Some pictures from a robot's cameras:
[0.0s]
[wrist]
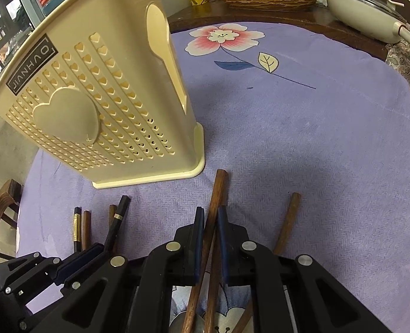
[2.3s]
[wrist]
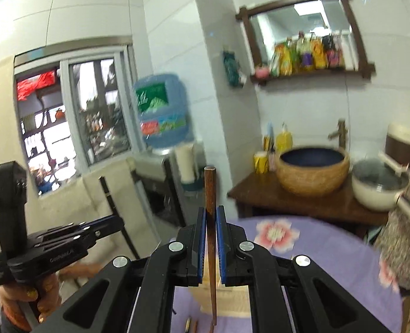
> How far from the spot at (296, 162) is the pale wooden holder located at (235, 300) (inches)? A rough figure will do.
about 32 inches
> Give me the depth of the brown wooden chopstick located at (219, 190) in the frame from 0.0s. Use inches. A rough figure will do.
about 6 inches
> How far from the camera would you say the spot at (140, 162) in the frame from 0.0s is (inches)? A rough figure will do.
about 6 inches
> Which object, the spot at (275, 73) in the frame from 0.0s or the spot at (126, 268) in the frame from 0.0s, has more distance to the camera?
the spot at (275, 73) in the frame from 0.0s
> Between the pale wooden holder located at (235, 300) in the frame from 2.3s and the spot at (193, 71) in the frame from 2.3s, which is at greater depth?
the spot at (193, 71) in the frame from 2.3s
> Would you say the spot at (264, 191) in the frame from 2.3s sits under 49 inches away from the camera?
yes
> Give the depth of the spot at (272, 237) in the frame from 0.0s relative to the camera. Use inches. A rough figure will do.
about 5 inches
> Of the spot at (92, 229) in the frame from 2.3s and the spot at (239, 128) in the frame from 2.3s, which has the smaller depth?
the spot at (92, 229) in the frame from 2.3s
